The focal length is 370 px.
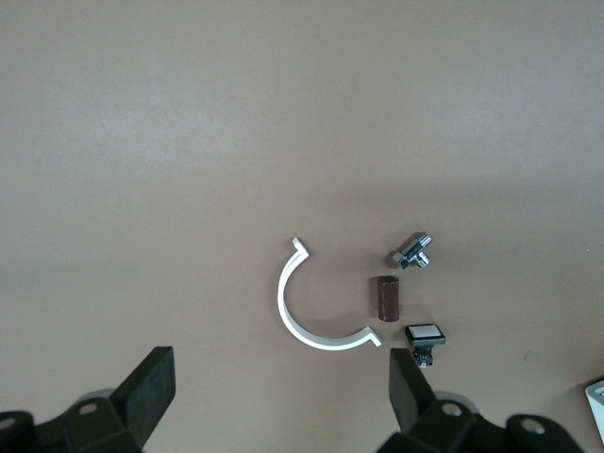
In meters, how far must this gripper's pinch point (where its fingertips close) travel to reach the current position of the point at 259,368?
0.42

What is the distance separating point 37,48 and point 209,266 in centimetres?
35.2

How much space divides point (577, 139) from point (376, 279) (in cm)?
34.3

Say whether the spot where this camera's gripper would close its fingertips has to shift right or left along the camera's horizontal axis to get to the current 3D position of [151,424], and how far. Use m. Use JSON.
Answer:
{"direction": "left", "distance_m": 0.043}

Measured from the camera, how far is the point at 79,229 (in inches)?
19.93

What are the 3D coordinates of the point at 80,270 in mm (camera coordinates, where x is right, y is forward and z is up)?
(-320, 517, -57)

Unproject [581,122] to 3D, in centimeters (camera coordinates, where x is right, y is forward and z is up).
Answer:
(38.5, 50.4, 15.1)

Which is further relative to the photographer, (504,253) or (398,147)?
(504,253)

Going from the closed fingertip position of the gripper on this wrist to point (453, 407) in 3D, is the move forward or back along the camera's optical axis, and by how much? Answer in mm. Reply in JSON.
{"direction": "back", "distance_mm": 60}

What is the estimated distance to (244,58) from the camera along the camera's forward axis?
0.47m

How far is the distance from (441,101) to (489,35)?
0.10 m

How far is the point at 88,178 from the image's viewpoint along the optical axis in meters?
0.49

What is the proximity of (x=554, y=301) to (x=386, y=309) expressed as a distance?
26.9 cm

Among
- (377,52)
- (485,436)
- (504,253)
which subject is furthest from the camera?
(504,253)

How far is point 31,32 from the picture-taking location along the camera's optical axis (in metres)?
0.46

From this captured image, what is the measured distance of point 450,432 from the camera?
0.312ft

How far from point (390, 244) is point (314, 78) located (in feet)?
0.82

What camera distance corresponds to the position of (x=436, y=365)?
22.37 inches

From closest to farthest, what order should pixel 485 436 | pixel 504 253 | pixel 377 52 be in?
pixel 485 436
pixel 377 52
pixel 504 253

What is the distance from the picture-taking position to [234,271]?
1.727 feet

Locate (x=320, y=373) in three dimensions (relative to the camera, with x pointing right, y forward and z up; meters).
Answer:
(0.024, 0.564, -0.220)

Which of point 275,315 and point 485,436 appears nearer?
point 485,436

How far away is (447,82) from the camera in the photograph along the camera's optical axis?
48.6 centimetres

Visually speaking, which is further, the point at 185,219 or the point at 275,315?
the point at 275,315

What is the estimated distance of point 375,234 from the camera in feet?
1.72

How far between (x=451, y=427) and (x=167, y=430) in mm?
602

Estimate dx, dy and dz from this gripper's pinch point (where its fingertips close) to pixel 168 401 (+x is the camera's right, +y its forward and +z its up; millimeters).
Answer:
(-45, -18, -7)
